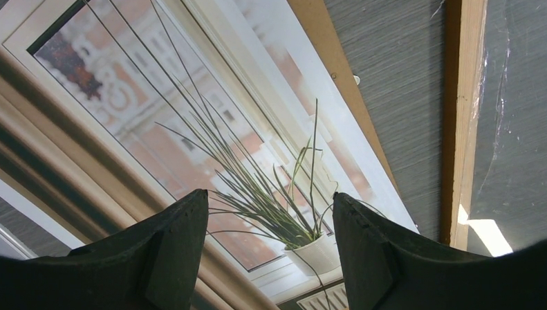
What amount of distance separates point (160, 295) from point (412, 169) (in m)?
0.224

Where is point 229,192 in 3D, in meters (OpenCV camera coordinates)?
(-0.038, 0.032, 0.259)

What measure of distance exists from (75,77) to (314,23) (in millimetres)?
174

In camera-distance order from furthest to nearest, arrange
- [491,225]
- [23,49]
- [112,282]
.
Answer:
[491,225] → [23,49] → [112,282]

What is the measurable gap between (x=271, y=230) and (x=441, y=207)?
156 millimetres

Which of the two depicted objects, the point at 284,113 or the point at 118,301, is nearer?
the point at 118,301

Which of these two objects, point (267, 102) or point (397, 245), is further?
point (267, 102)

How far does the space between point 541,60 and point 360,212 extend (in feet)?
0.664

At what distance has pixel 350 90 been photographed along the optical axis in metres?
0.217

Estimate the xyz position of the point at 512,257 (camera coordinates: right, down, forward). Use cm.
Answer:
(3.3, 1.4, 4.1)

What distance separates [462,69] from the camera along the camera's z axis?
0.205 m

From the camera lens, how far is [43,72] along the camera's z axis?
0.215m

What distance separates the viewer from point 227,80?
214 millimetres

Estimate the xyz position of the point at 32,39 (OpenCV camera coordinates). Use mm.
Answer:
(-166, -80, 205)

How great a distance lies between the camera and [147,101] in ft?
0.729

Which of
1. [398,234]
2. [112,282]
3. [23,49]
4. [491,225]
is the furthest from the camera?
[491,225]

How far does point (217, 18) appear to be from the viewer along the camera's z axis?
0.642 ft

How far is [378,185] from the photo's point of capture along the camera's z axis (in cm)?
25.2

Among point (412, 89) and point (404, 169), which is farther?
point (404, 169)

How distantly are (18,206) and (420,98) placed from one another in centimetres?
36.0

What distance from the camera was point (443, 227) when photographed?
276 mm

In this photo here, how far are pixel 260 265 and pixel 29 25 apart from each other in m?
0.270

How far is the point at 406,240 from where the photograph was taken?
3.26 inches
